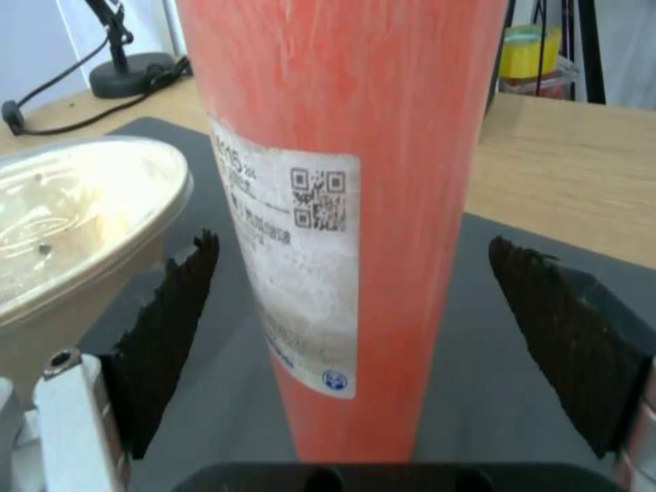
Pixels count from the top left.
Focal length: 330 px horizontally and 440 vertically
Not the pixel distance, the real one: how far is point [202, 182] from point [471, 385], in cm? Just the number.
25.3
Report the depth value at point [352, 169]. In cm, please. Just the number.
6.2
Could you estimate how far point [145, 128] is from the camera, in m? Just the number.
0.452
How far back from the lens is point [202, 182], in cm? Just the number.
30.5
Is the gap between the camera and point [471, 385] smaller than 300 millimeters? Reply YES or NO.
YES
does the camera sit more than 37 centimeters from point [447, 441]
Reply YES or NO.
NO
